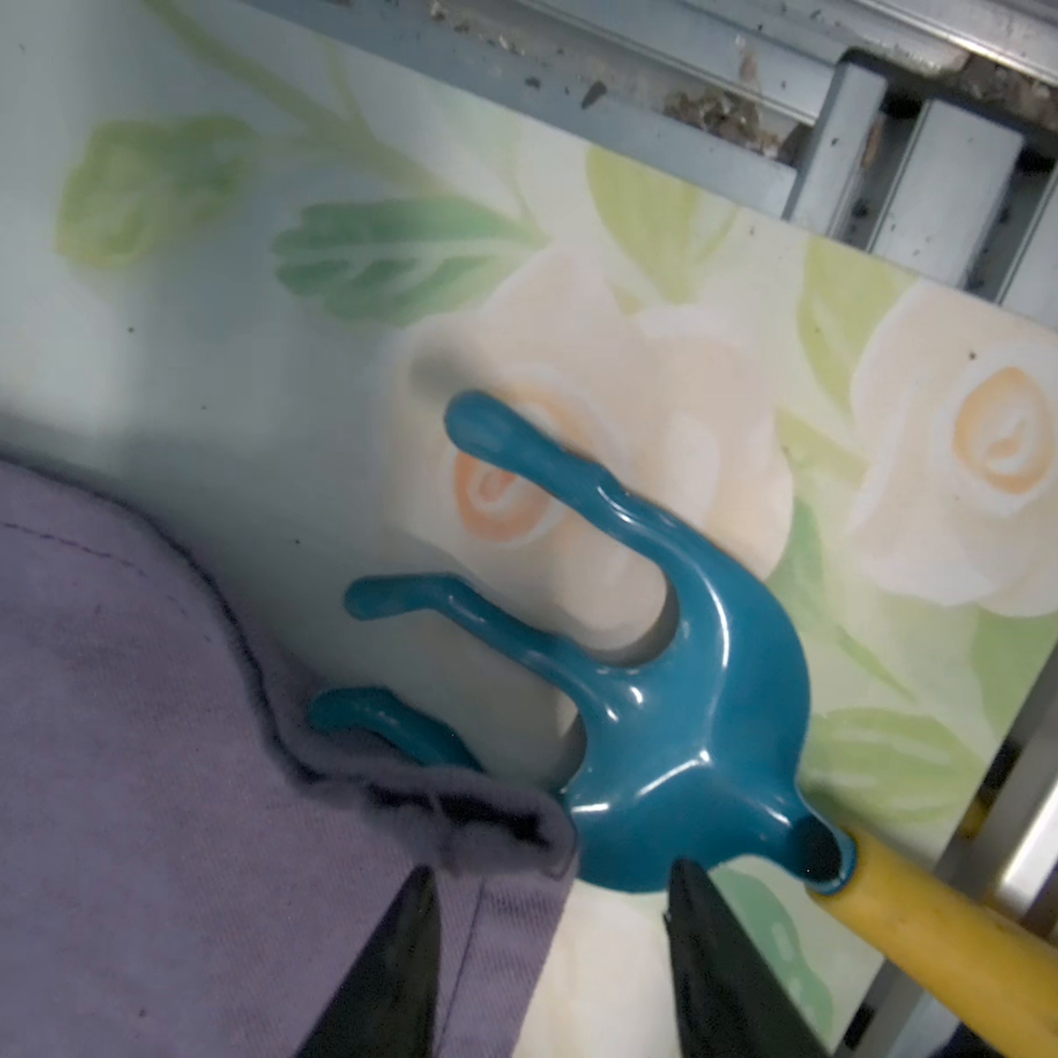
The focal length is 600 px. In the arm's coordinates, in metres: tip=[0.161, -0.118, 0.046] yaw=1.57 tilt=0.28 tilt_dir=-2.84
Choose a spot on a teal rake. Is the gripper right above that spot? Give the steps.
Teal rake: at (686, 724)
Going straight down, the gripper lands at: (554, 758)
Offset right in the image: about 0.027 m
Offset up in the image: about 0.011 m
Image right, in the arm's axes = (cos(yaw), sin(yaw)) = (cos(1.57), sin(1.57)) = (0.001, 1.000)
Image up, in the arm's axes = (-sin(yaw), cos(yaw)) = (-1.000, 0.001)
Move = offset right * image right + offset up * image up = 0.027 * (0.001, 1.000) + 0.011 * (-1.000, 0.001) = (-0.011, 0.027) m
Goal = tip + move = (0.161, -0.118) + (-0.011, 0.027) = (0.150, -0.091) m
Distance to move = sqrt((-0.011)^2 + 0.027^2) = 0.029 m
Lined up (within 0.02 m)? 0.029 >= 0.02, so no
